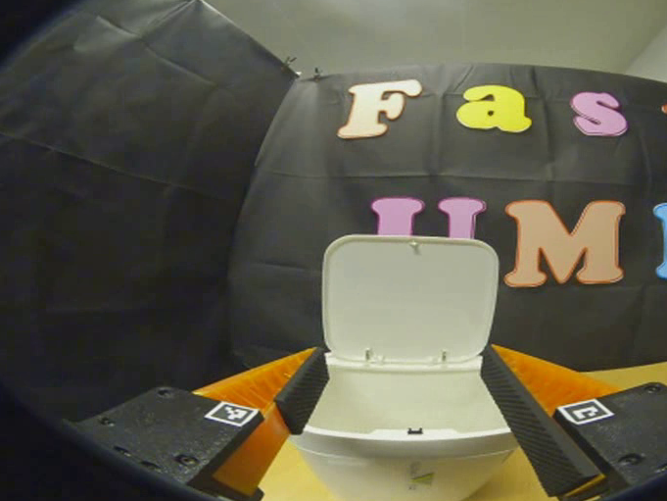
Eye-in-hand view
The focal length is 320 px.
Distance from camera to the spot at x=399, y=248: does it exceed 30 inches? (yes/no)
Answer: no
What is the Euclidean distance between the spot at x=329, y=138 and the spot at x=309, y=114?
Answer: 7.1 inches
At what distance from the camera does the spot at x=416, y=134 appear?
Answer: 36.5 inches
Which is closer: the spot at x=597, y=249, the spot at x=486, y=157?
Answer: the spot at x=597, y=249
What's the camera's distance to the spot at x=309, y=114?
Answer: 43.3 inches
What depth does the camera see the spot at x=624, y=337 at?
Answer: 23.0 inches
How far from the camera would you say the spot at x=329, y=138 is?
Answer: 41.1 inches
